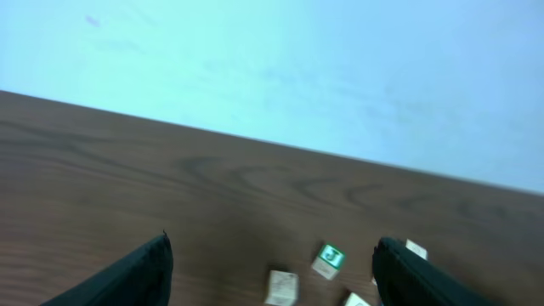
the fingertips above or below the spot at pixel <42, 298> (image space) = above
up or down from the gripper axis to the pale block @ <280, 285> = down
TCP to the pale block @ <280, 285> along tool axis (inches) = 6
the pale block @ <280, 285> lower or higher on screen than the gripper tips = lower
